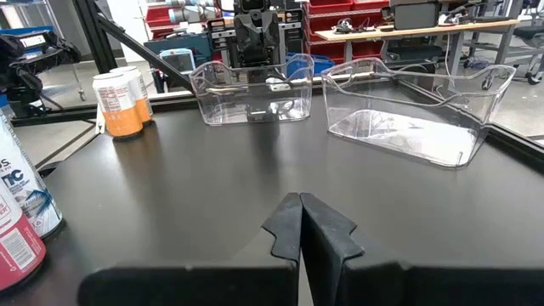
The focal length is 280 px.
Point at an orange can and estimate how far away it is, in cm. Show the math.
Location: (137, 85)
Edge pixels: (122, 67), (152, 115)
Apparent size = sqrt((152 - 122)**2 + (115 - 67)**2) = 57 px
Real size ~ 12.0 cm
Depth = focal length * real size / apparent size = 280 * 12.0 / 57 = 58.9 cm
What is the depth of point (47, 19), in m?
3.29
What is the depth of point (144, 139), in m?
0.56
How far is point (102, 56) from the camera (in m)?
0.65
